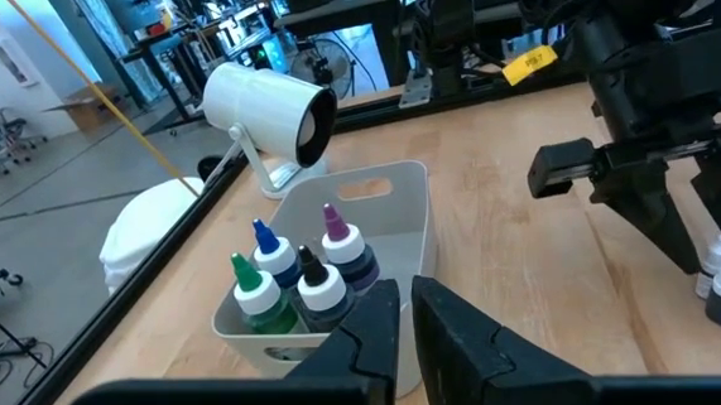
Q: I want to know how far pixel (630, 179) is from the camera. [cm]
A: 27.0
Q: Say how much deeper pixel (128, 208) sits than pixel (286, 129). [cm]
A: 93.3
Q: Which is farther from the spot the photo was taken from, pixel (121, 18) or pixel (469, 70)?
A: pixel (121, 18)
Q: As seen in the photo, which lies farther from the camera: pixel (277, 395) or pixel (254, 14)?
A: pixel (254, 14)
